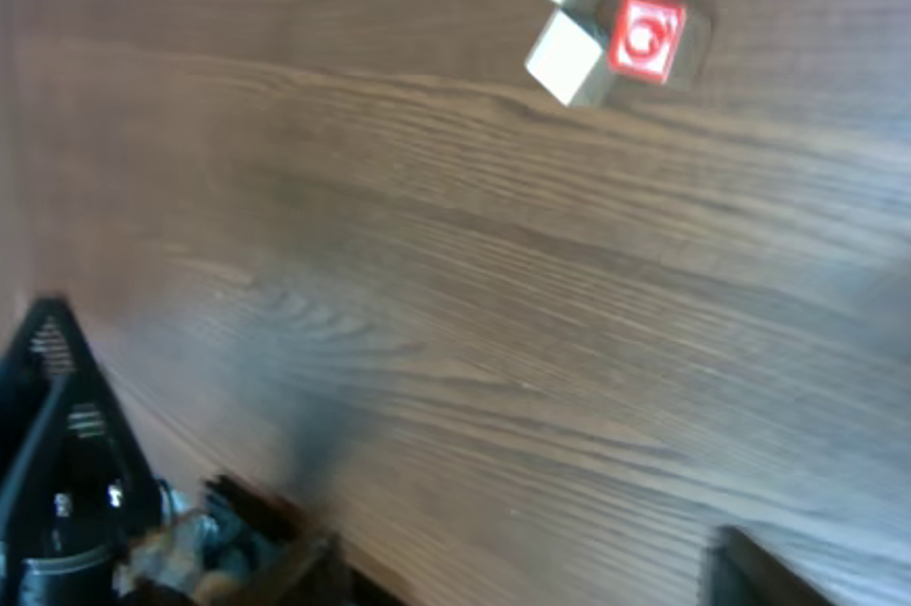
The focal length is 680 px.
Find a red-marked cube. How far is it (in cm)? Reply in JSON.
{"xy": [659, 38], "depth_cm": 28.1}
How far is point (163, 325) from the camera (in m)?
0.645
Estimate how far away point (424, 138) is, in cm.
40.7
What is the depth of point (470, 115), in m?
0.384
